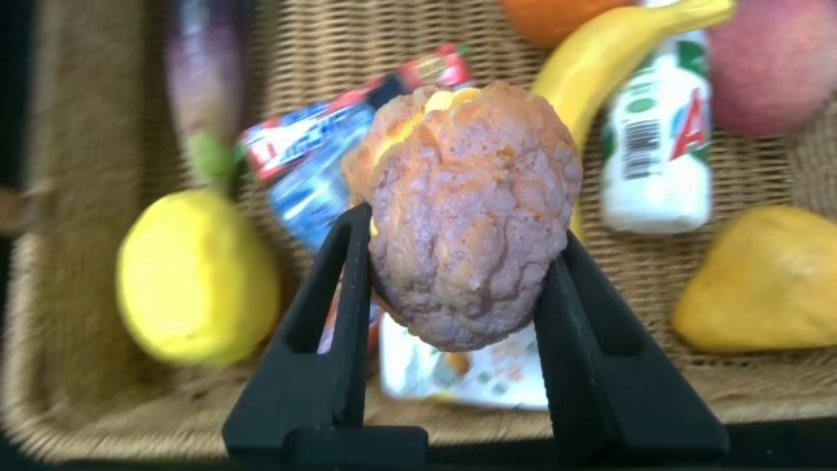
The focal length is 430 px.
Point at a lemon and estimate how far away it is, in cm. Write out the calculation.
Location: (196, 267)
Edges: (198, 190), (198, 363)
Size in the image = 363 - 190 = 173 px
Physical size ≈ 7.7 cm
Depth = focal length · physical size / size in the image = 430 · 7.7 / 173 = 19.1 cm
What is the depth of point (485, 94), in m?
0.115
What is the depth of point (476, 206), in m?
0.101
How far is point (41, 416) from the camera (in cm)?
16.1
